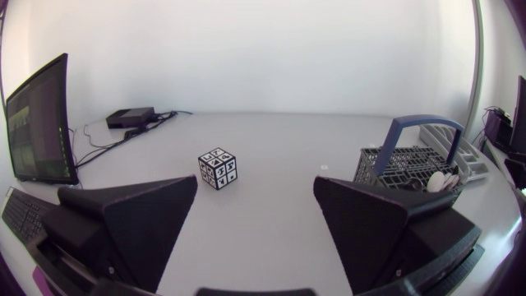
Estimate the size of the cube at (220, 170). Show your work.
Real size ≈ 8.4 cm
Opposite edges: (210, 150), (227, 184)
Size in the image = √((227 - 210)² + (184 - 150)²) = 38 px
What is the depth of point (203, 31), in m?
0.662
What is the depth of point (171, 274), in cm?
20.7
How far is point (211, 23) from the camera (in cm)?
64.5
